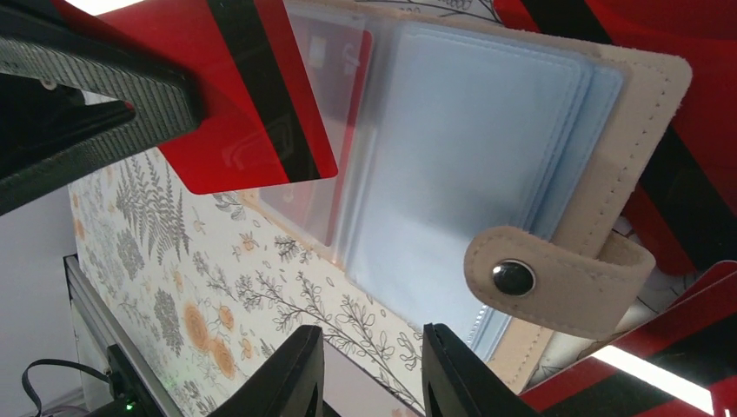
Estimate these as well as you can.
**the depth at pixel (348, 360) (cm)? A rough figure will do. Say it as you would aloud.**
eighteen centimetres

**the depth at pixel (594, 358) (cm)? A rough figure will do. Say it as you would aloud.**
ten centimetres

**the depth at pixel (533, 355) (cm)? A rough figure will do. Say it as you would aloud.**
eleven centimetres

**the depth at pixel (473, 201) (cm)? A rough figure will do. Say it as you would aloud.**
eleven centimetres

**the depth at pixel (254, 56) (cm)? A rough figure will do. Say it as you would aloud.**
nine centimetres

